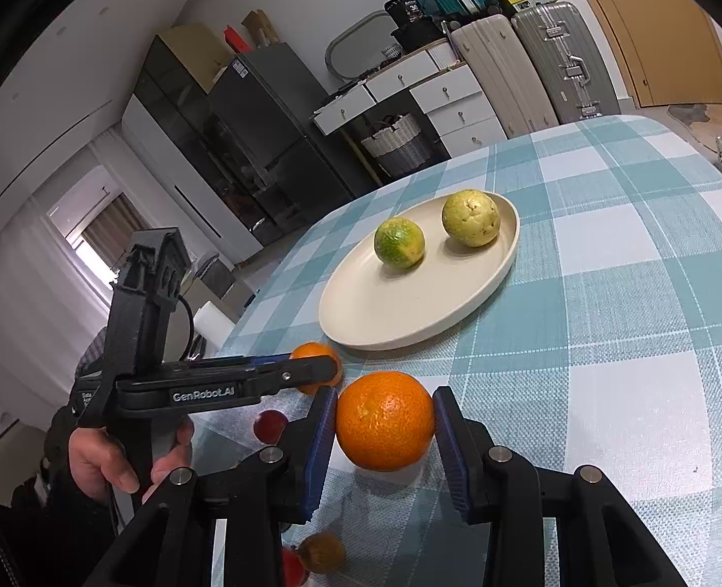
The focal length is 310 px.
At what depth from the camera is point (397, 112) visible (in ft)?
5.717

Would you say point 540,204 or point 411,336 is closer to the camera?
point 411,336

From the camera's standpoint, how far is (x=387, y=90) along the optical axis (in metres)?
1.543

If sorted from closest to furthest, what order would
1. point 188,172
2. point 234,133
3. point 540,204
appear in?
point 540,204 < point 234,133 < point 188,172

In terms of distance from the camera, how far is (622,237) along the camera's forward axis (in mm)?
180

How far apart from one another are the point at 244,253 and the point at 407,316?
347.0 cm

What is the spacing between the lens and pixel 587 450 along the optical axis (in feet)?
0.356

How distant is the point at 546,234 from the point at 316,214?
2.411 meters

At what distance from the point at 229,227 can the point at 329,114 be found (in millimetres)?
1904

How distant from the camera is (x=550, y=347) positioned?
0.545 feet

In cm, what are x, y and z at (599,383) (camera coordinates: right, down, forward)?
(13.1, 4.7, 12.8)

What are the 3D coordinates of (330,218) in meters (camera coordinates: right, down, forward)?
(-0.069, -0.170, 0.687)

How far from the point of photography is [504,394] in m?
0.165

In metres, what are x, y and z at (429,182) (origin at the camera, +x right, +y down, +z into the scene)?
(0.113, -0.190, 0.494)

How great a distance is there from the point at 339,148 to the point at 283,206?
847 millimetres

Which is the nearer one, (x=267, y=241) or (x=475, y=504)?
(x=475, y=504)

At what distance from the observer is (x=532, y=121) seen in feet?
4.270

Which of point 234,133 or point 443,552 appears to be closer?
point 443,552

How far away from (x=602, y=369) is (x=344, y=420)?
144 mm

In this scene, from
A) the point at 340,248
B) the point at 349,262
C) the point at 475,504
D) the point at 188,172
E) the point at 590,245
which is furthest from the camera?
the point at 188,172

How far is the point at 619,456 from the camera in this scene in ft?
0.310

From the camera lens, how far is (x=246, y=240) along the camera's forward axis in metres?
3.236
